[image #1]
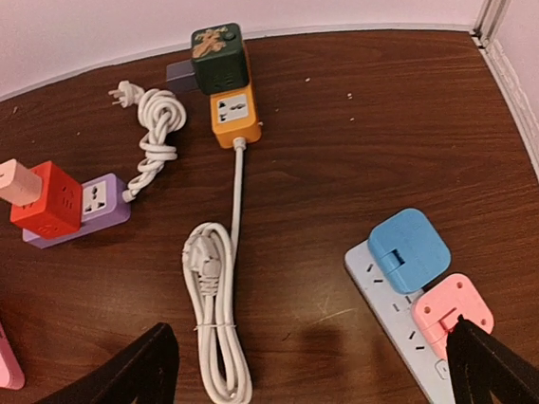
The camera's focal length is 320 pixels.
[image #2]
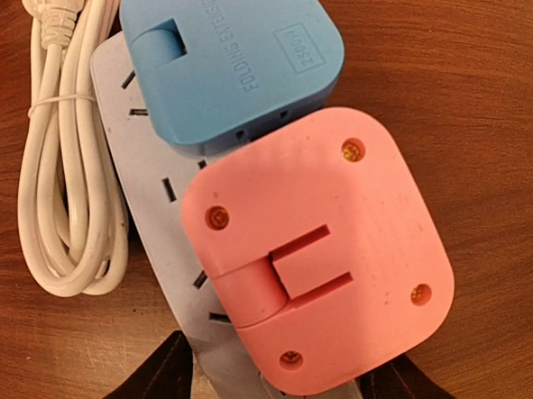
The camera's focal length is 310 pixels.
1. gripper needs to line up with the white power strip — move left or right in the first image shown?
Right
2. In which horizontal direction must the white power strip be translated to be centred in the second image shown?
Right
